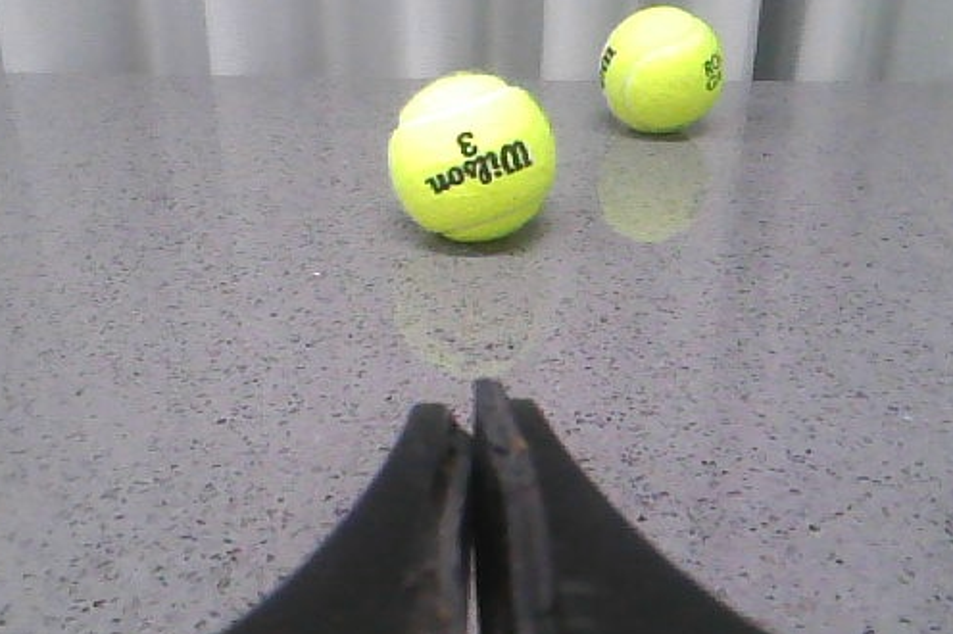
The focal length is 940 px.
the tennis ball near (661, 60) how wide
Report lengths in inches. 2.4 inches
